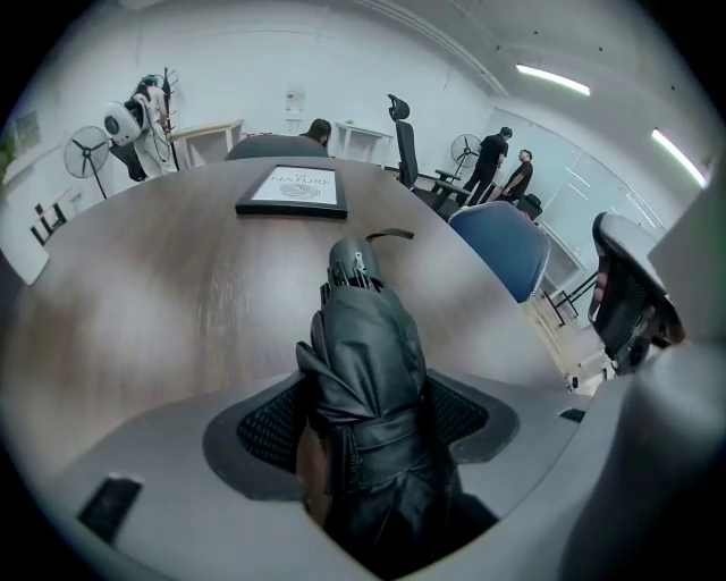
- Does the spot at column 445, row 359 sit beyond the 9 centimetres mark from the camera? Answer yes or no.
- yes
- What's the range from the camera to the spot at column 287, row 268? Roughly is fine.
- 15 centimetres
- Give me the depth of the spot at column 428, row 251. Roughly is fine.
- 23 centimetres
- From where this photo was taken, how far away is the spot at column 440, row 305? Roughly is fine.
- 18 centimetres
